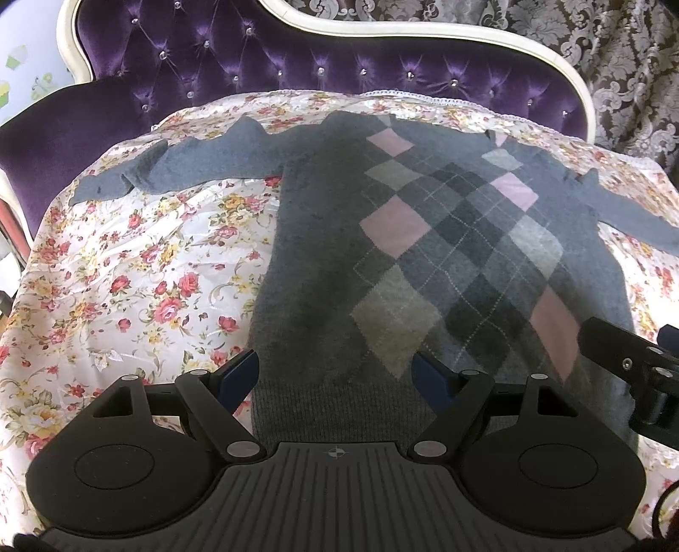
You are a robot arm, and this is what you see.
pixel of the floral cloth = (x=140, y=271)
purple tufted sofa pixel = (x=296, y=55)
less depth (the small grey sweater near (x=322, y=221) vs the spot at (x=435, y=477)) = spot at (x=435, y=477)
